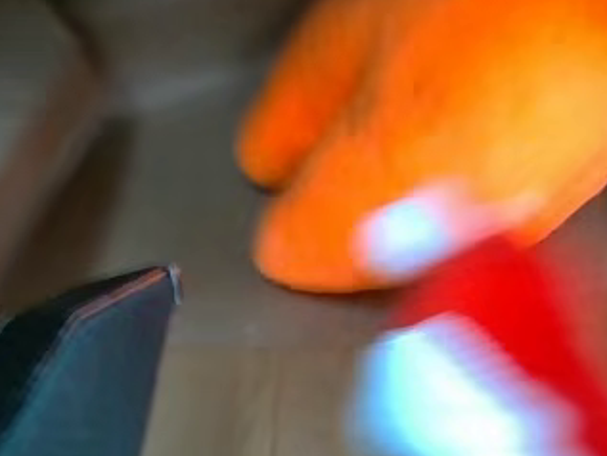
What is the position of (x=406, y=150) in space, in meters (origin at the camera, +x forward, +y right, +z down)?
(0.159, 0.022, -0.016)

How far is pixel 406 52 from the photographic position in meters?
0.165

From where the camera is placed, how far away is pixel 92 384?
79 mm

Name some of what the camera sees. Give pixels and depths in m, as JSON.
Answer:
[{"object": "orange toy", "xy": [472, 94], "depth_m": 0.151}]

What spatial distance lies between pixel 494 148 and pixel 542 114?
12mm

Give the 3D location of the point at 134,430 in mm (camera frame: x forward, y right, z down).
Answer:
(92, -20, 24)

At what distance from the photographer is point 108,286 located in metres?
0.093

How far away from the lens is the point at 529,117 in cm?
14.7

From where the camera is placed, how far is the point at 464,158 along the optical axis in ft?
0.499

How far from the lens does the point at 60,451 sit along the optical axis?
7.2cm

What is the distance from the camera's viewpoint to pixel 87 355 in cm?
7.8

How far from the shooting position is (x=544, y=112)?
147mm
